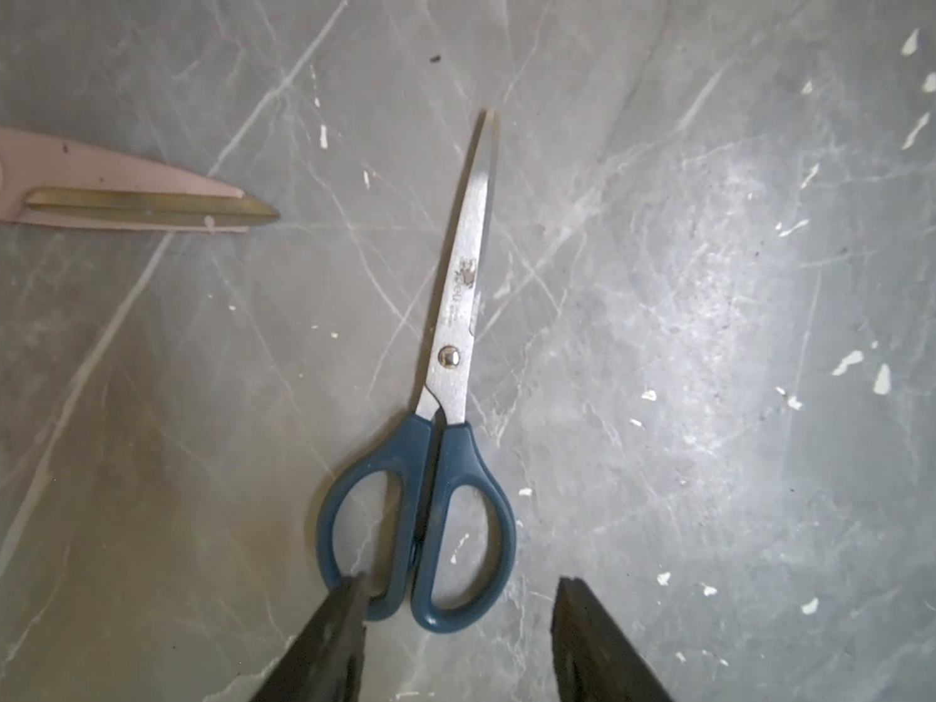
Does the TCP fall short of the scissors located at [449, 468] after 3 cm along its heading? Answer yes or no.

yes

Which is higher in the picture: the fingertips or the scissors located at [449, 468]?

the scissors located at [449, 468]

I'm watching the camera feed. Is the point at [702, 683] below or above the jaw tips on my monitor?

below

